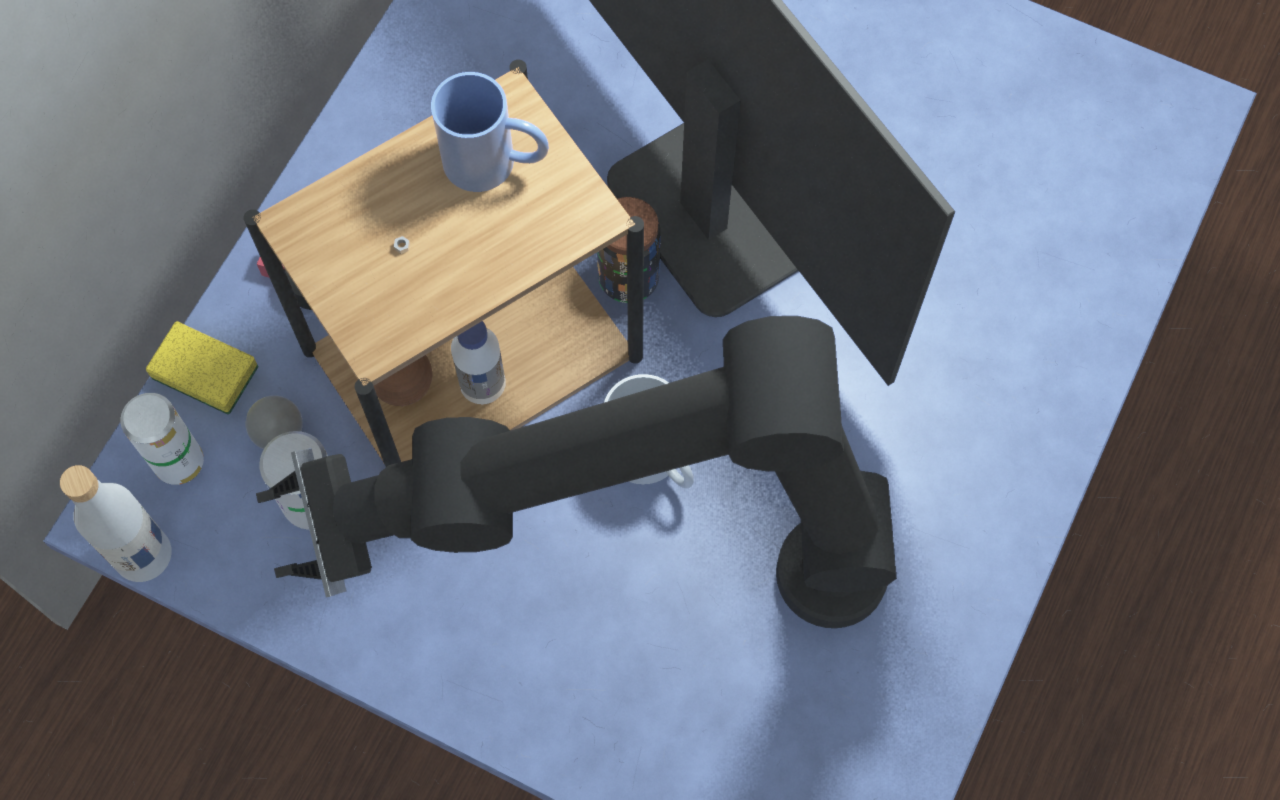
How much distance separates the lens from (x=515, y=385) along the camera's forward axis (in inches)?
74.50

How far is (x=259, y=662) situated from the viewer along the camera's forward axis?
253.1 centimetres

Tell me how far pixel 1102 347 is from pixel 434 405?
2.353 ft

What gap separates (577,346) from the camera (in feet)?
6.262

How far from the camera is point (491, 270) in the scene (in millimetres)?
1610

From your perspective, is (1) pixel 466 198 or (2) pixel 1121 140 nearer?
(1) pixel 466 198

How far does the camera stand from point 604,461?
1412 mm

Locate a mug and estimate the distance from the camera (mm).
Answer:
(475, 114), 1632 mm

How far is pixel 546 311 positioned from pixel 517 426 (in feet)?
0.439

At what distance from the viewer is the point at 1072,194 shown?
1.989m

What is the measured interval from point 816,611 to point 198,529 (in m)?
0.639

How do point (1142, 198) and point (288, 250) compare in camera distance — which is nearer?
point (288, 250)

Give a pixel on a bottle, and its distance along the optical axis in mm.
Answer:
(116, 525), 1686 mm

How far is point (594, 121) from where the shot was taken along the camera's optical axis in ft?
6.633

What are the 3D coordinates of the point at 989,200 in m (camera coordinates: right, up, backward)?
(0.388, 0.222, -1.986)

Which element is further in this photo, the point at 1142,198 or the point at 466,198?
the point at 1142,198

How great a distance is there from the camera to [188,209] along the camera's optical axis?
2328 mm

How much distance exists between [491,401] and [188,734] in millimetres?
901

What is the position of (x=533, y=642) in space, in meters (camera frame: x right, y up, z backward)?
(-0.107, -0.244, -1.802)
